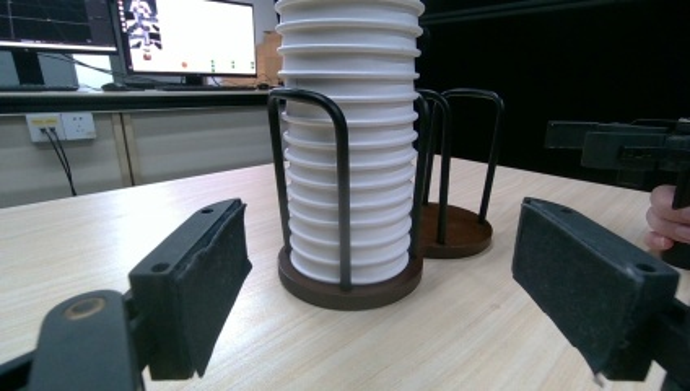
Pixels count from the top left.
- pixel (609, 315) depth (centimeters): 6.7
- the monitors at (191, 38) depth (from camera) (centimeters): 163.1
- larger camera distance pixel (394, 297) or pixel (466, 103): pixel (466, 103)
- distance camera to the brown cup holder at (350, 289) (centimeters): 22.1
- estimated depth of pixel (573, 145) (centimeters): 31.1
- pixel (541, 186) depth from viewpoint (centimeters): 48.7
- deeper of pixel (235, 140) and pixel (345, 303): pixel (235, 140)
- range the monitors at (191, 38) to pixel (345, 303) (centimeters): 177.3
